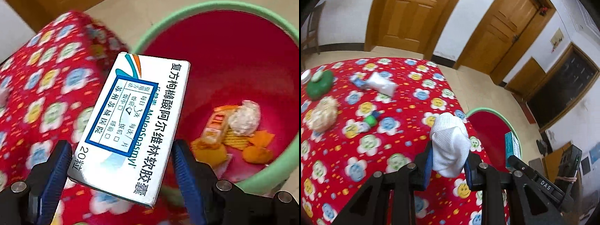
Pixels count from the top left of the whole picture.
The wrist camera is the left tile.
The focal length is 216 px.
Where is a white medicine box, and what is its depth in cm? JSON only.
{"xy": [131, 125], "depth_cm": 11.2}
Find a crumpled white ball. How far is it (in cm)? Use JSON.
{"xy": [244, 117], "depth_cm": 33.9}
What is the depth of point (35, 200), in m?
0.068
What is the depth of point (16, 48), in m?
1.753
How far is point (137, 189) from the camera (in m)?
0.094
